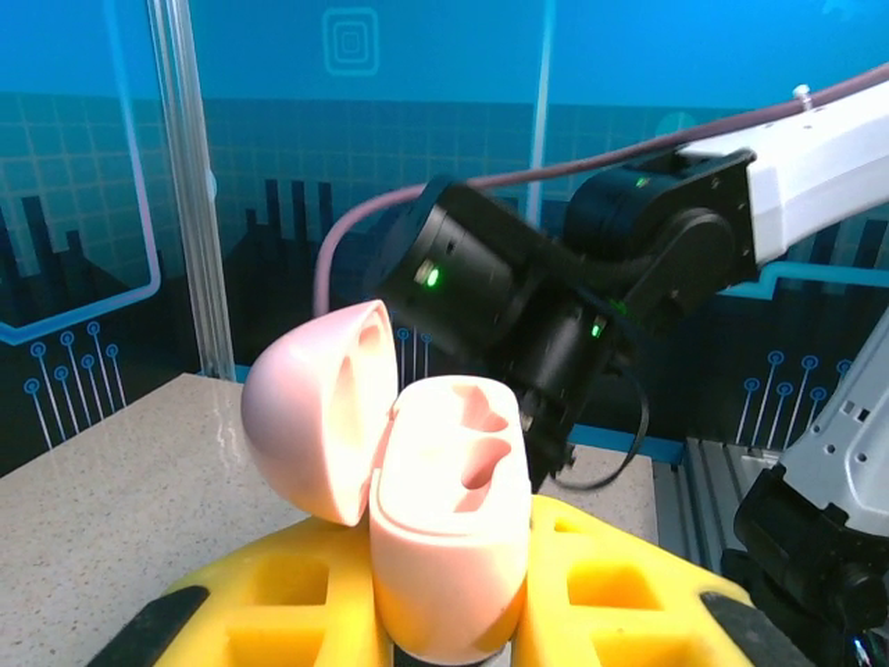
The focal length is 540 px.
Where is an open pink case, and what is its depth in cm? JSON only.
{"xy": [447, 521], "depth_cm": 6.1}
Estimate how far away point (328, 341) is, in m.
0.069
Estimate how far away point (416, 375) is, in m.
0.809
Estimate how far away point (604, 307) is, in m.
0.246
